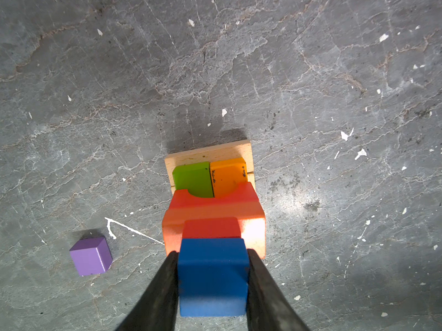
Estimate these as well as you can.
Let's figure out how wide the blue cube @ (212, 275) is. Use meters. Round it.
The blue cube @ (212, 275): about 0.03 meters.
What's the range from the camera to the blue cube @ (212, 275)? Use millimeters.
I'd estimate 78 millimeters.
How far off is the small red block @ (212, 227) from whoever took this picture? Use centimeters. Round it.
That's 10 centimeters.
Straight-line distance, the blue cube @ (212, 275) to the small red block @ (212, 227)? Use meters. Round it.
Approximately 0.02 meters.
